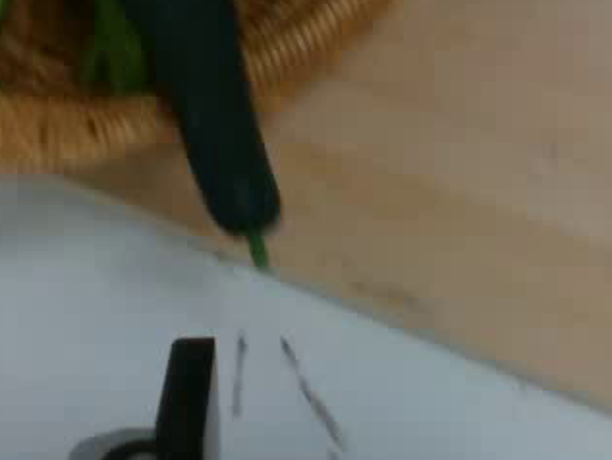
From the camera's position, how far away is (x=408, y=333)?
37.5 cm

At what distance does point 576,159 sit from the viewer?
1.253ft

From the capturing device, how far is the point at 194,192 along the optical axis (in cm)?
39.8

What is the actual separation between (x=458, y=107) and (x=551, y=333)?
0.269ft

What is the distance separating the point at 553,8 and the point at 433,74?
0.046m

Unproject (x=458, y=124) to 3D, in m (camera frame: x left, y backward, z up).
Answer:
(-0.051, -0.391, 0.035)

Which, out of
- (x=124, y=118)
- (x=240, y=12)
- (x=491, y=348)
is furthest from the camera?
(x=240, y=12)

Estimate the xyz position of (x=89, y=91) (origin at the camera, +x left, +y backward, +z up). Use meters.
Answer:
(0.076, -0.411, 0.049)

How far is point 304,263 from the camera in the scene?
0.386m

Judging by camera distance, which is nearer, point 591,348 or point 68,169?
point 591,348

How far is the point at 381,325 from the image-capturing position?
1.236 ft

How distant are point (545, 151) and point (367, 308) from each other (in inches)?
3.05

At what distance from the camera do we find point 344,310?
1.247 feet

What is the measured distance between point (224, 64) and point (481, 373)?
13.4cm

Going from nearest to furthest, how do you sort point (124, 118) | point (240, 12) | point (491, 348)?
point (124, 118)
point (491, 348)
point (240, 12)

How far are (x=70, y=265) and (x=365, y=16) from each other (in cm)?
13.6

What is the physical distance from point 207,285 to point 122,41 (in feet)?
0.283

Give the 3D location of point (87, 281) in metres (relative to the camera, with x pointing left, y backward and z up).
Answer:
(0.074, -0.396, -0.017)

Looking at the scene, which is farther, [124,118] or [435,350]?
[435,350]

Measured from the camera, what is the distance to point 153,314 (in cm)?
38.9

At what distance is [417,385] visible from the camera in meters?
0.370

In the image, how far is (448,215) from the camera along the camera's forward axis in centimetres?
38.3

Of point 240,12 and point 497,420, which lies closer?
point 497,420
